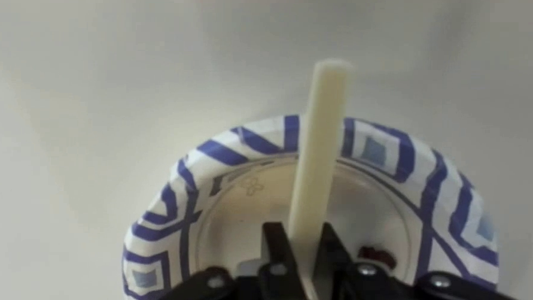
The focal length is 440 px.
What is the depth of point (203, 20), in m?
0.17
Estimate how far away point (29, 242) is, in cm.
22.6
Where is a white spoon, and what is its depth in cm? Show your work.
Position in the image: (321, 130)
Opposite edges: (304, 262), (331, 59)
Apparent size = √((331 − 304)² + (262 − 59)²) = 205 px
Physical size ≈ 6.9 cm
Depth = focal length × physical size / apparent size = 440 × 6.9 / 205 = 14.8 cm
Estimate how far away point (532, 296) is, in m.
0.21
